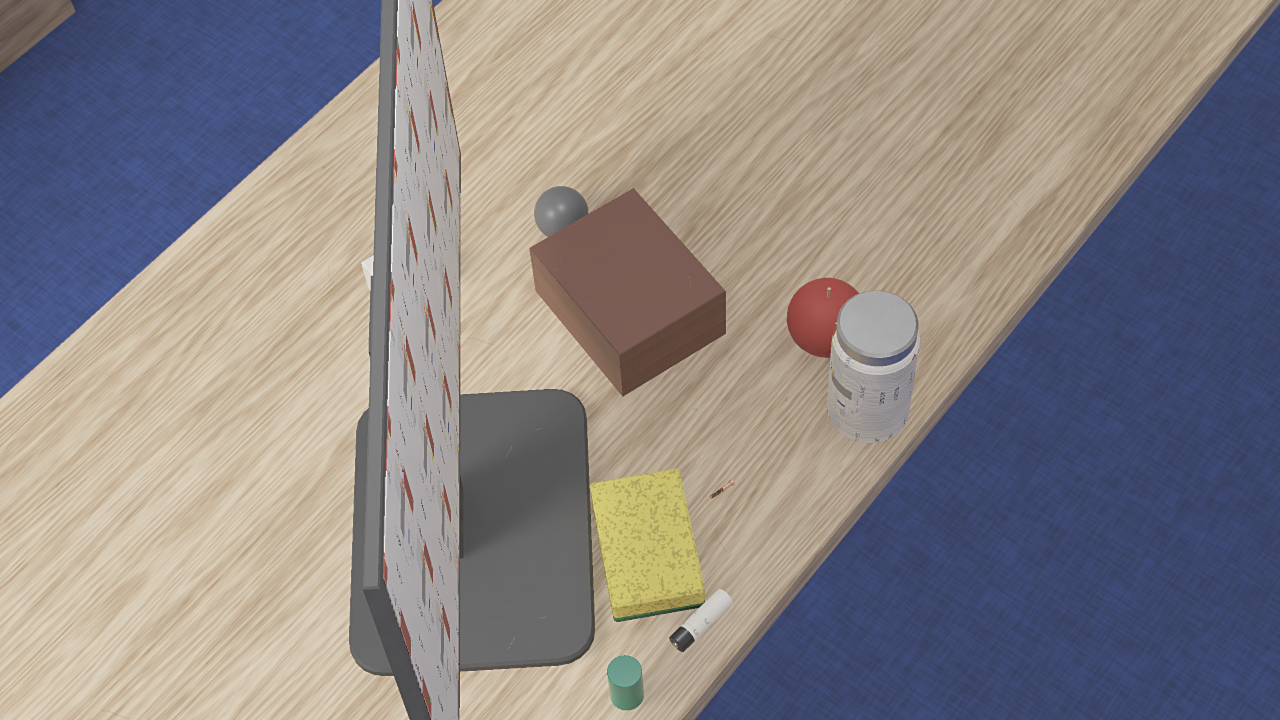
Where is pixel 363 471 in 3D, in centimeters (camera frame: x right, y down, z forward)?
(-20.1, 8.1, 140.8)

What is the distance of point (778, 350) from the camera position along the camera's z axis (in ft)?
4.800

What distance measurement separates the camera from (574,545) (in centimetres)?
136.9

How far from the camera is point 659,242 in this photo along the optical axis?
1.450 metres

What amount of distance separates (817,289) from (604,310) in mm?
157

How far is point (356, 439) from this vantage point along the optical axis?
142.5 cm

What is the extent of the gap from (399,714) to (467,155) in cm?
48.3

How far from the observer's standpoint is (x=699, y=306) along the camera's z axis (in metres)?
1.418

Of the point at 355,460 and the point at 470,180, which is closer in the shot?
the point at 355,460

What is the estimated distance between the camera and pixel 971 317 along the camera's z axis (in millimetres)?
1473

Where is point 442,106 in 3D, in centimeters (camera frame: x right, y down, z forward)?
(-13.4, -17.2, 131.5)

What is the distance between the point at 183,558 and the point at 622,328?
1.164ft

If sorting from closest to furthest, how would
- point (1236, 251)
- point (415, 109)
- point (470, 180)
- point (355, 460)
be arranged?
point (415, 109) → point (355, 460) → point (470, 180) → point (1236, 251)

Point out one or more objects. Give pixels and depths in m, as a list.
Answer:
- ball (559, 209): 1.493 m
- battery (700, 620): 1.330 m

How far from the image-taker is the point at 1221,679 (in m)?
2.053

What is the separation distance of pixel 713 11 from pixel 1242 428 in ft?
3.026

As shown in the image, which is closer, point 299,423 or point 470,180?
point 299,423

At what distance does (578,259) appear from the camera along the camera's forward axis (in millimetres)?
1444
